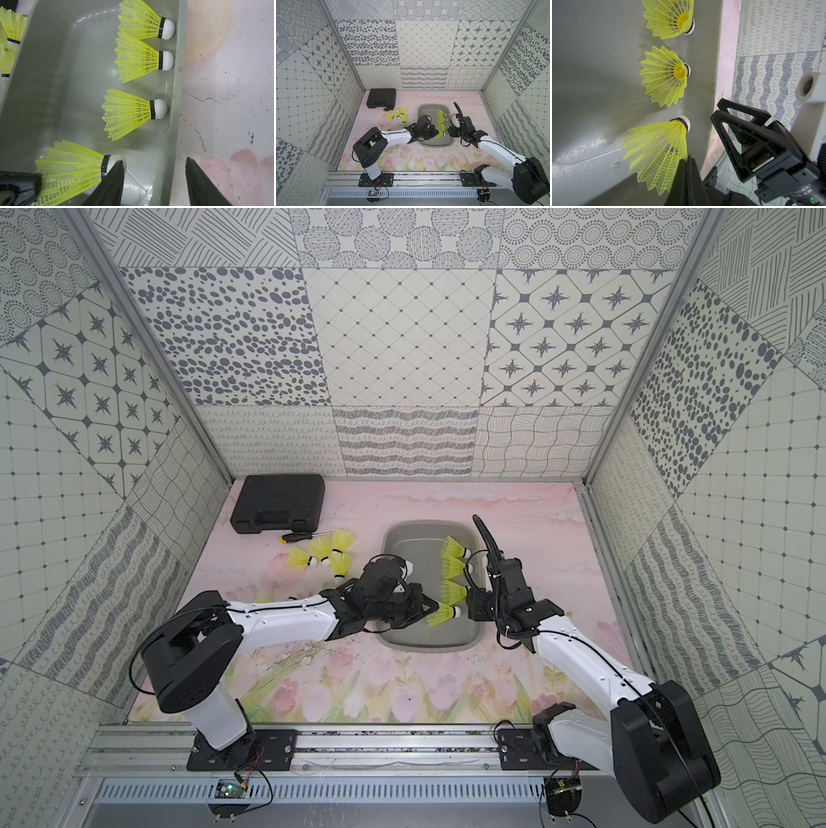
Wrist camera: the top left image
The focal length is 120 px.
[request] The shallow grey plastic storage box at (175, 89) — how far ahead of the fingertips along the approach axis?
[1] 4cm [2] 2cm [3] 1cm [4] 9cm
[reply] [1]
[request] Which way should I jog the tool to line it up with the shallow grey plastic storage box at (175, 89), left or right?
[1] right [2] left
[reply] [1]
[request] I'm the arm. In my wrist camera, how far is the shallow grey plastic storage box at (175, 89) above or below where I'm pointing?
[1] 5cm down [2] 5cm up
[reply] [2]
